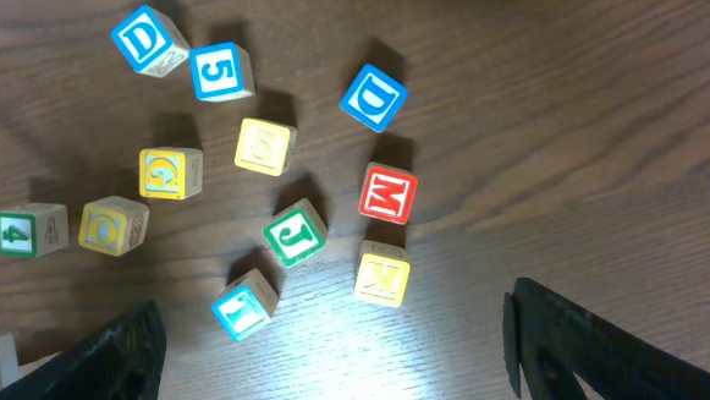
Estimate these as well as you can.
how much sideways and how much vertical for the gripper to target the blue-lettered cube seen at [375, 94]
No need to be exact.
Shift 29 mm right and 19 mm up.

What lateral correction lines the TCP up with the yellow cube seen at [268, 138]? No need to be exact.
Just about 35 mm left.

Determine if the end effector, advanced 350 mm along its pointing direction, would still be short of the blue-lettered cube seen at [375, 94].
no

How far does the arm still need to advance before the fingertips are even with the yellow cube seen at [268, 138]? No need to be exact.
Around 158 mm forward.

